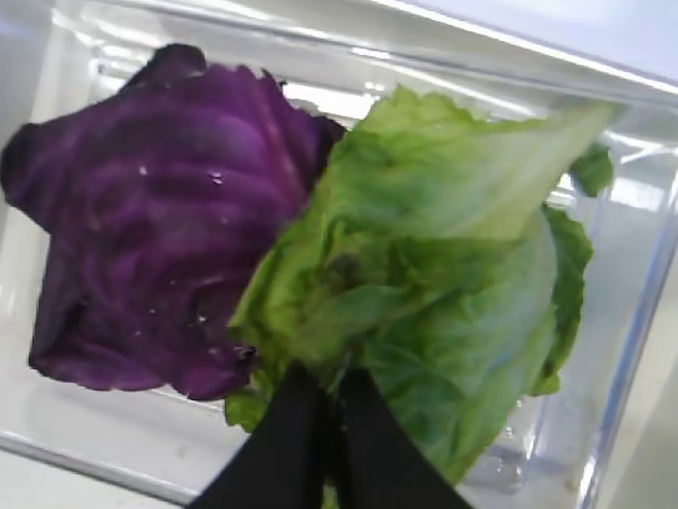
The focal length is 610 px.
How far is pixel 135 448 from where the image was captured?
227 mm

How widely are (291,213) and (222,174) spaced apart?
0.02 metres

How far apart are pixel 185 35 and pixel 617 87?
135 mm

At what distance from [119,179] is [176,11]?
0.07 metres

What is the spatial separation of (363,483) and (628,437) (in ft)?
0.49

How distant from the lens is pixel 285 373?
0.387 ft

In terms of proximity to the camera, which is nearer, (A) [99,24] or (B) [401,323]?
(B) [401,323]

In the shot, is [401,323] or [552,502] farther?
[552,502]

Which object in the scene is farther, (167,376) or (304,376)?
(167,376)

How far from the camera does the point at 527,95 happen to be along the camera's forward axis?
18.6cm

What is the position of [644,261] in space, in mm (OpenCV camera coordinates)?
(93, 2, 188)

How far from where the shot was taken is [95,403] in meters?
0.23

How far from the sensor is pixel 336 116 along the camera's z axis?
19.8 cm

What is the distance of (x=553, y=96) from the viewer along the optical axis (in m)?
0.18

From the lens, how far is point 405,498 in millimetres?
75

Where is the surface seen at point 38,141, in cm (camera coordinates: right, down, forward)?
(-8.8, -3.3, 17.8)

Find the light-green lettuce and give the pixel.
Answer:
(452,280)

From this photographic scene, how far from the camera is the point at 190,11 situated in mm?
200
